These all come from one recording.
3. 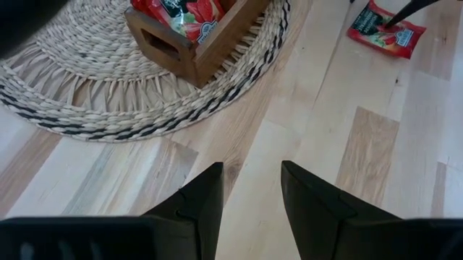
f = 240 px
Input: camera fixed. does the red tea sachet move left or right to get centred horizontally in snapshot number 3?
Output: left
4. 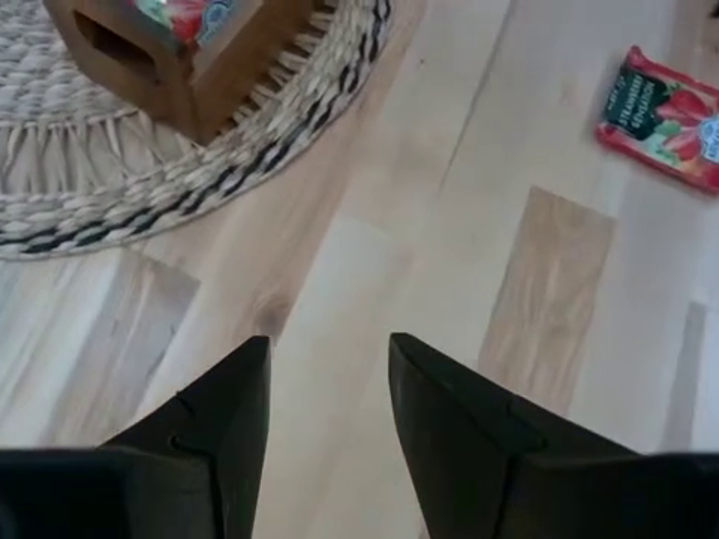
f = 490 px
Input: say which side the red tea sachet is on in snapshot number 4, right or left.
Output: right
